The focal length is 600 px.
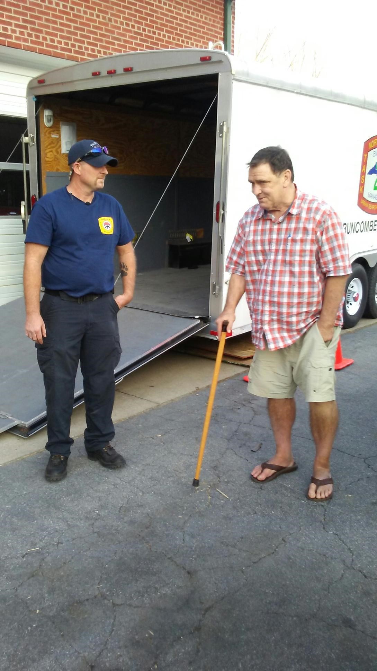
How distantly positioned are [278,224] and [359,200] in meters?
4.83

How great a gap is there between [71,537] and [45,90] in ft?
16.8

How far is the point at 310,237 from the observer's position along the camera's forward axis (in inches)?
133

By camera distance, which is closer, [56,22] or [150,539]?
[150,539]

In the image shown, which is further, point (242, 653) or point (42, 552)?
point (42, 552)

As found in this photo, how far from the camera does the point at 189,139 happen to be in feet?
31.6

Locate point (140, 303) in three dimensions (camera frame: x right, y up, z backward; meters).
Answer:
(-0.53, 0.35, -6.64)

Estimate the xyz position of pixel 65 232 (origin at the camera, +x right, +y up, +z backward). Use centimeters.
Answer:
(-74, 62, -366)

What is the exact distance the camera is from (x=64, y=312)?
3758 millimetres

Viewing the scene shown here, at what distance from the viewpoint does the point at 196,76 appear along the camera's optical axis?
542cm

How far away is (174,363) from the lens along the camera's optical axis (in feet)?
21.7

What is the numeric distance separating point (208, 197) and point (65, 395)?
7028mm

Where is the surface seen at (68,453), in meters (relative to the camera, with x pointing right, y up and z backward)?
(-0.80, -0.79, -4.02)

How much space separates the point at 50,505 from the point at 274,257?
1.99 meters

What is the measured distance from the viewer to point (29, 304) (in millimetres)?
3633

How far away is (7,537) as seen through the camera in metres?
3.31

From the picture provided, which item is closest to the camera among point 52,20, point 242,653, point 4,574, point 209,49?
point 242,653

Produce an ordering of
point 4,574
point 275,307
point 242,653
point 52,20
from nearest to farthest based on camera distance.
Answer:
point 242,653, point 4,574, point 275,307, point 52,20

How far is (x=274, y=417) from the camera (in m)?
3.90

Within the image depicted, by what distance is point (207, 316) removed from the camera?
5902mm

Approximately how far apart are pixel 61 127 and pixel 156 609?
19.5 feet

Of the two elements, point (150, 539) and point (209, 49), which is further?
point (209, 49)

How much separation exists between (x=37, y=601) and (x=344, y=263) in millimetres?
2329
